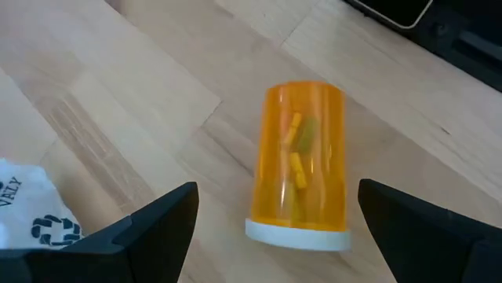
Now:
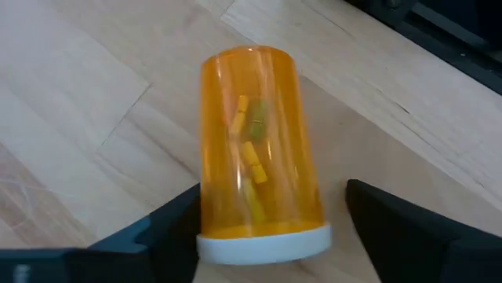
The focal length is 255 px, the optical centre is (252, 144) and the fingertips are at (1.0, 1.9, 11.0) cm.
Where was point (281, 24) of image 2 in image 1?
[331, 52]
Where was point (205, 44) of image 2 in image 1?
[268, 69]
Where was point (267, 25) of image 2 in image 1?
[319, 52]
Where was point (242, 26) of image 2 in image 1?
[299, 53]
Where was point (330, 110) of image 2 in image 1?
[371, 129]
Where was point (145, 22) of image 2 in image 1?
[220, 50]
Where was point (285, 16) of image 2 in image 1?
[334, 45]
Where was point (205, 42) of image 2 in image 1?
[268, 67]
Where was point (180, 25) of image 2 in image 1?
[247, 52]
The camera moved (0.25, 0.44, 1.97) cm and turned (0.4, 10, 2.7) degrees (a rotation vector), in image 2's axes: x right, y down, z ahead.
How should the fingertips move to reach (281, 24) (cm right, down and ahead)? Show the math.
Match in image 1: (331, 52)
Lens distortion: small
Corrected for the turn = (331, 52) rotated by (-0.4, -10, -2.7) degrees = (280, 55)
Parallax in y = 55 − 24 = 31 px
Pixels from centre = 55 − 144 = -89 px
Depth = (focal length × move down − pixels from centre × move ahead) ÷ parallax = (255 × 0.44 − (-89) × 1.97) ÷ 31 = (112.2 − (-175.33)) ÷ 31 = 287.53 ÷ 31 = 9.3 cm
Right of the camera = (x − centre x) × depth ÷ focal length = (281 − 252) × 9.3 ÷ 255 = 1.1 cm
Down from the camera = (y − centre y) × depth ÷ focal length = (24 − 144) × 9.3 ÷ 255 = -4.4 cm
From the fingertips = (right, down, depth) − fingertips = (1.1, -4.4, 9.3) − (1.0, 1.9, 11.0) = (0.1, -6.3, -1.7) cm
Would the fingertips close on that exact spot? no
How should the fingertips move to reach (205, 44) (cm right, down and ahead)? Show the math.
Match in image 1: (268, 69)
Lens distortion: small
Corrected for the turn = (268, 69) rotated by (-0.4, -10, -2.7) degrees = (220, 71)
Parallax in y = 71 − 44 = 27 px
Pixels from centre = 71 − 144 = -73 px
Depth = (focal length × move down − pixels from centre × move ahead) ÷ parallax = (255 × 0.44 − (-73) × 1.97) ÷ 27 = (112.2 − (-143.81)) ÷ 27 = 256.01 ÷ 27 = 9.5 cm
Right of the camera = (x − centre x) × depth ÷ focal length = (205 − 252) × 9.5 ÷ 255 = -1.8 cm
Down from the camera = (y − centre y) × depth ÷ focal length = (44 − 144) × 9.5 ÷ 255 = -3.7 cm
From the fingertips = (right, down, depth) − fingertips = (-1.8, -3.7, 9.5) − (1.0, 1.9, 11.0) = (-2.8, -5.6, -1.5) cm
Would the fingertips close on that exact spot? no
